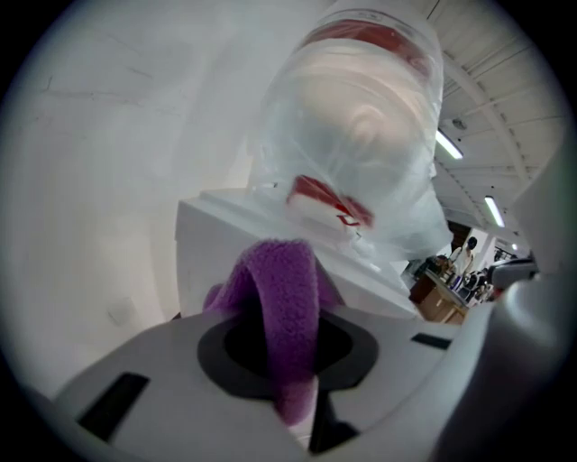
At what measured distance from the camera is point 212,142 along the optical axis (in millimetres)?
365

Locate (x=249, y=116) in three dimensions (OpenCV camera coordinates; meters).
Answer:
(-0.155, -0.467, 0.448)

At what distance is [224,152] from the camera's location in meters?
0.44

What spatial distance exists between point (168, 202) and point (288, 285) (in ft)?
1.44

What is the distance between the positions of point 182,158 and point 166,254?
0.32 metres

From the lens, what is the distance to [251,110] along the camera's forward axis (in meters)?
0.44

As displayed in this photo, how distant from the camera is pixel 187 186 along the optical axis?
0.36 m

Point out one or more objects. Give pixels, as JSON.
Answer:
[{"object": "cloth", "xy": [284, 307]}]

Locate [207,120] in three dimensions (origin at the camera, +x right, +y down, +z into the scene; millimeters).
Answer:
(-234, -326, 300)

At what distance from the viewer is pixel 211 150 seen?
38.1 centimetres

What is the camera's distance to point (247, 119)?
17.72 inches

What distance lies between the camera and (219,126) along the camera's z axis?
35.4 centimetres

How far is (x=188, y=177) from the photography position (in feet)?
1.15
